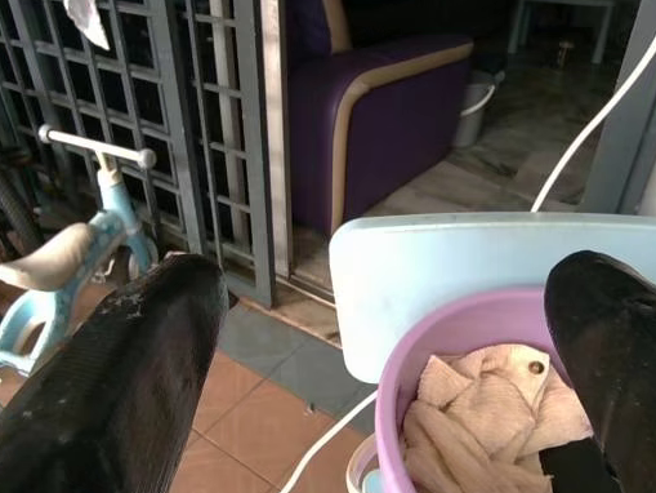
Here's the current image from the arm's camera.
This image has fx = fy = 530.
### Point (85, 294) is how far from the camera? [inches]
56.6 inches

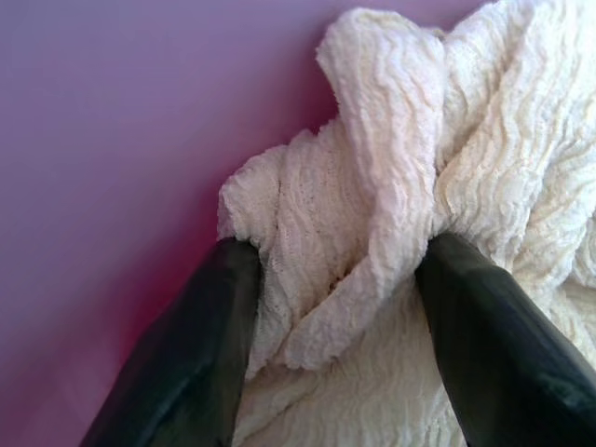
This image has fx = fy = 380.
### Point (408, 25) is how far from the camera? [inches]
3.0 inches

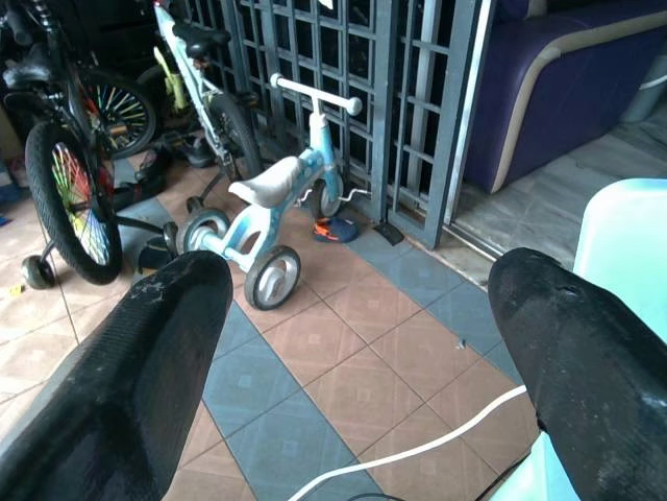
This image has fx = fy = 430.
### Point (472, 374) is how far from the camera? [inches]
39.1 inches

